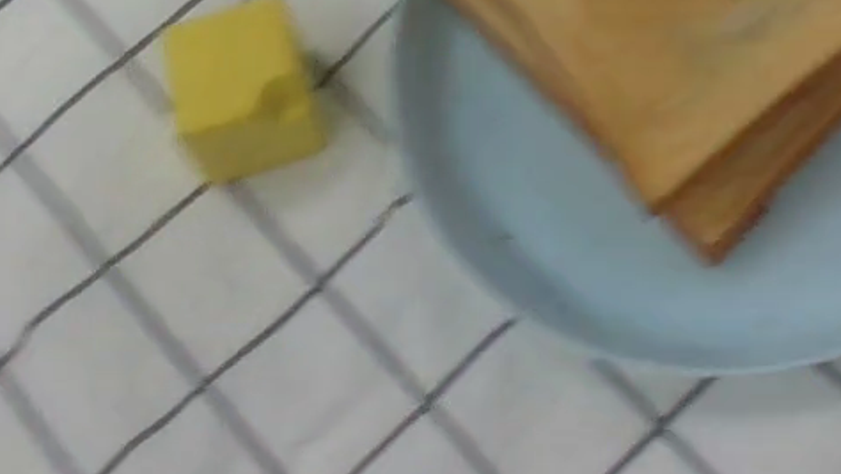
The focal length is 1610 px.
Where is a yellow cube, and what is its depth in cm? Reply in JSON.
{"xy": [251, 126], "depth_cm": 44.1}
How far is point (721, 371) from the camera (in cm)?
40.2
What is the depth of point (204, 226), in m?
0.458
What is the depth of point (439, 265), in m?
0.443
